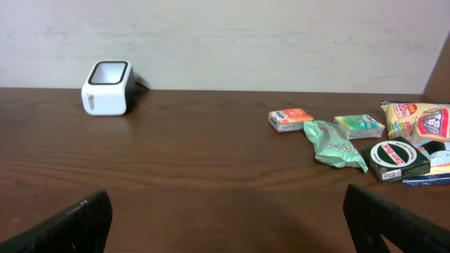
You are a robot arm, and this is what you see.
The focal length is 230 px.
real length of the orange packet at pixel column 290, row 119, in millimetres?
approx. 85 millimetres

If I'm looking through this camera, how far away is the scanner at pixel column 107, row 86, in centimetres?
approx. 45.0 centimetres

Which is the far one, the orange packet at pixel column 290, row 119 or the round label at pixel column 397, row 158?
the orange packet

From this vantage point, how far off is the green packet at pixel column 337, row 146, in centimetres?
approx. 35.5 centimetres

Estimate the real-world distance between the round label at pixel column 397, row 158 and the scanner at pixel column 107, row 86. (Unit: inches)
approx. 20.4 inches

